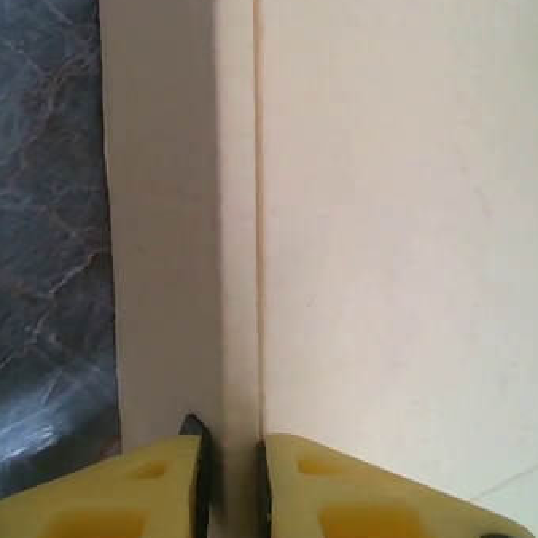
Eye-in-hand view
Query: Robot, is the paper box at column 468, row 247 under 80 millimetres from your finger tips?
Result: yes
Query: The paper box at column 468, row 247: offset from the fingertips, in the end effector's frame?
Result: right by 43 millimetres / up by 21 millimetres / forward by 31 millimetres
